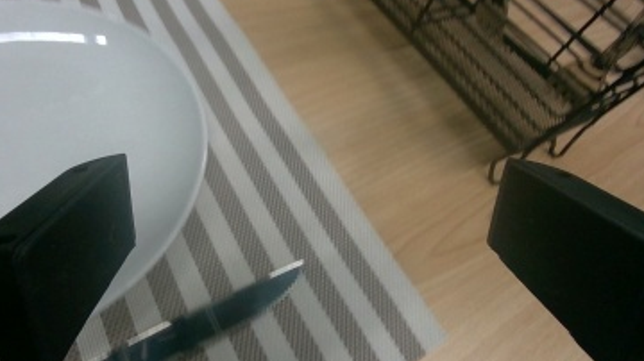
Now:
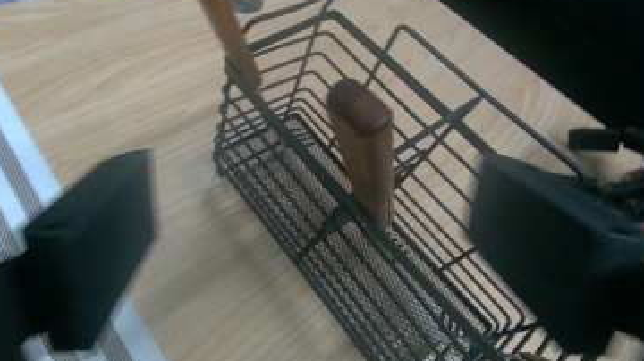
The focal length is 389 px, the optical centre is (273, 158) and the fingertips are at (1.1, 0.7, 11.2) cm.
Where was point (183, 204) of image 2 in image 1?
[301, 3]
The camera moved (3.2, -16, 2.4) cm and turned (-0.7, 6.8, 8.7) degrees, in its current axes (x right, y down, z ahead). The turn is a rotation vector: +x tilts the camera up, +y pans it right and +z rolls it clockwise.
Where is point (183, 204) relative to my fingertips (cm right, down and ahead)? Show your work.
Match in image 1: (301, 3)
Lens distortion: small
Without the rotation = (301, 3) rotated by (0.7, -6.8, -8.7) degrees = (231, -2)
Parallax in y = -2 - 204 = -206 px
Pixels from centre = -2 - 158 = -160 px
Depth = (focal length · move down - pixels from centre · move ahead) / parallax = (389 · (-16) - (-160) · 2.4) / (-206) = (-6224 - (-384)) / (-206) = -5840 / (-206) = 28.3 cm
Right of the camera = (x - centre x) · depth / focal length = (183 - 273) · 28.3 / 389 = -6.5 cm
Down from the camera = (y - centre y) · depth / focal length = (204 - 158) · 28.3 / 389 = 3.3 cm
From the fingertips = (right, down, depth) - fingertips = (-6.5, 3.3, 28.3) - (1.1, 0.7, 11.2) = (-7.6, 2.6, 17.1) cm
Between the fingers? no
